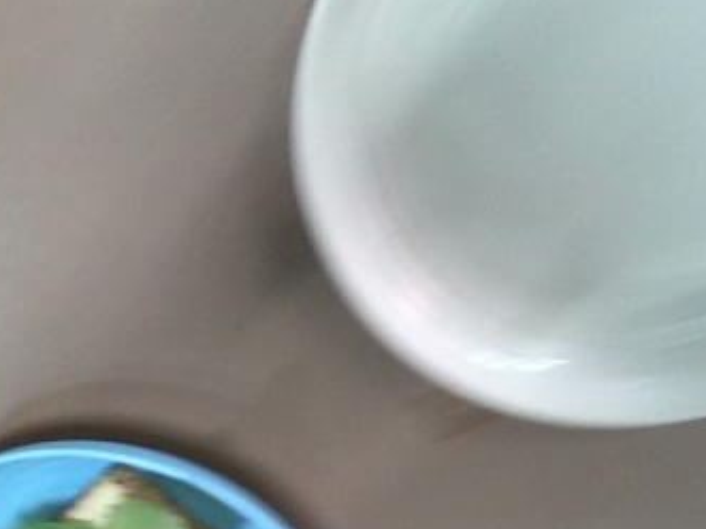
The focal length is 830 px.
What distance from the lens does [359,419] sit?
0.32 m

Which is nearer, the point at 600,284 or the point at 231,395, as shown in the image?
the point at 600,284

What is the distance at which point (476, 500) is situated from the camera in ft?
1.08

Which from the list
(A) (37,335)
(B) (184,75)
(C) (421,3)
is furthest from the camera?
(A) (37,335)

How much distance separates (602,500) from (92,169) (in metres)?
0.23

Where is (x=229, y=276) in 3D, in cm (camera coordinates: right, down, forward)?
(-4.4, 0.4, 29.3)

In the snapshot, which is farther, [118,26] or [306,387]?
[306,387]

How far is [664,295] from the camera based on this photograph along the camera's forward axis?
0.28m

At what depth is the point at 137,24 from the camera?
258 millimetres

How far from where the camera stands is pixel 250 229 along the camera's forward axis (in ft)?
0.93

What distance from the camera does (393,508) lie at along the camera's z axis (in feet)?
1.10

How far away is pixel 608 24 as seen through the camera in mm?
245

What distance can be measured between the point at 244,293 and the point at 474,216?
86 millimetres

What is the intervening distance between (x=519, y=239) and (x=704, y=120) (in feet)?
0.21

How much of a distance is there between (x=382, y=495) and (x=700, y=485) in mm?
121

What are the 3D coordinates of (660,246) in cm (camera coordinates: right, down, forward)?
(9.7, -0.5, 27.2)

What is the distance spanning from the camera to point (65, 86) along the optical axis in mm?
268

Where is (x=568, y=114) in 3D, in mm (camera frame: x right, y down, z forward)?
(64, -44, 256)

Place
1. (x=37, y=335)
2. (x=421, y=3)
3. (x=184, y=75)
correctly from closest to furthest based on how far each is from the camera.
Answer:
1. (x=421, y=3)
2. (x=184, y=75)
3. (x=37, y=335)

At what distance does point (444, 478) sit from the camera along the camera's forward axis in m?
0.33

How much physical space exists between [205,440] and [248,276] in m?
0.08

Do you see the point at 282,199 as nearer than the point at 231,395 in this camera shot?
Yes
